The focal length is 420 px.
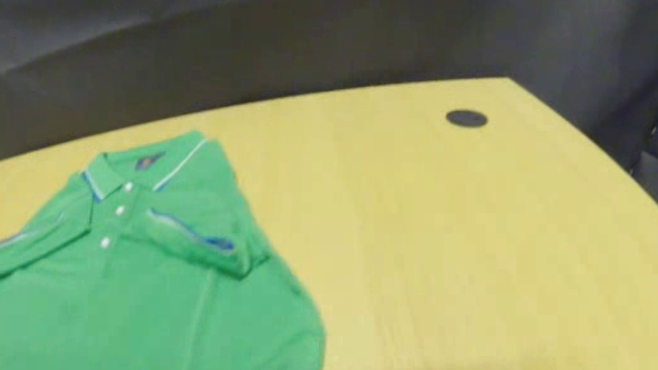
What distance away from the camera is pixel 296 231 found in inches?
13.59

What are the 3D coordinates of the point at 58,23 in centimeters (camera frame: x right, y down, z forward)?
(-39.2, -30.1, 48.2)

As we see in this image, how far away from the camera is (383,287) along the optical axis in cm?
28.1

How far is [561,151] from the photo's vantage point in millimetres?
420

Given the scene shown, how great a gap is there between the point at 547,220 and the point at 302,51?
0.424 meters

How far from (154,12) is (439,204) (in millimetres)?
478

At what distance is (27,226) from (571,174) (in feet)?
2.036

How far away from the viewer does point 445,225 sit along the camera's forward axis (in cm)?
33.4

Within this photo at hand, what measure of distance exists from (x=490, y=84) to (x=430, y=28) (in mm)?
136

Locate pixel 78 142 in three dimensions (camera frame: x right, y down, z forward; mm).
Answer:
(-423, -96, 605)

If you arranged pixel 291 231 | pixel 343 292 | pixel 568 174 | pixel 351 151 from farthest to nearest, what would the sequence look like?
pixel 351 151, pixel 568 174, pixel 291 231, pixel 343 292

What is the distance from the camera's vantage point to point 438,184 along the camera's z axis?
0.387 meters

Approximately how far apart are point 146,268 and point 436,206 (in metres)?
0.262

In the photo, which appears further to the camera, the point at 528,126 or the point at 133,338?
the point at 528,126

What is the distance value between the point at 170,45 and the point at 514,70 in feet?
1.791

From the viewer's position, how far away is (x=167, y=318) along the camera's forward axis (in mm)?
267

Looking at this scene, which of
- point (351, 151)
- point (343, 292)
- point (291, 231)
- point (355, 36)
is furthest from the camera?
point (355, 36)

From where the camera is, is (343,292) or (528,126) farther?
(528,126)

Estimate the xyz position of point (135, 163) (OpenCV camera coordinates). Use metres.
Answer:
(-0.248, -0.036, 0.488)

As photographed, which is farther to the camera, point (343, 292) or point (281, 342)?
point (343, 292)

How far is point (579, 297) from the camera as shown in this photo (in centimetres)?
24.8

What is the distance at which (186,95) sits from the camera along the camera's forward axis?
1.955 feet

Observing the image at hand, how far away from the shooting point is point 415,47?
593 mm
